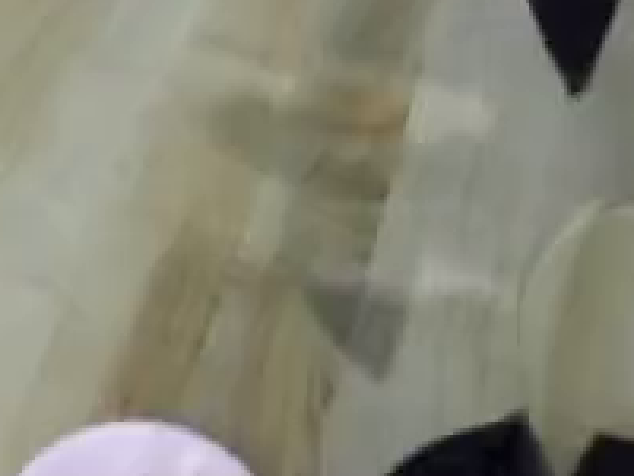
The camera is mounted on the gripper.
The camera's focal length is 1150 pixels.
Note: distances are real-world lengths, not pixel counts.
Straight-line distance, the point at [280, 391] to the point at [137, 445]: 5.4 centimeters.
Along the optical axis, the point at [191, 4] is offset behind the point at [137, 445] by 15.0 centimeters.
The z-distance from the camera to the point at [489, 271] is 41.5 centimeters.
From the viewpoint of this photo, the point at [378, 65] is 47.8 centimeters away.
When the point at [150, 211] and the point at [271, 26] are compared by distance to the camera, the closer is the point at [150, 211].
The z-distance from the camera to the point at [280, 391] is 36.5 centimeters.
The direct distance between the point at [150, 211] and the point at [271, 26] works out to 11.4 centimeters.
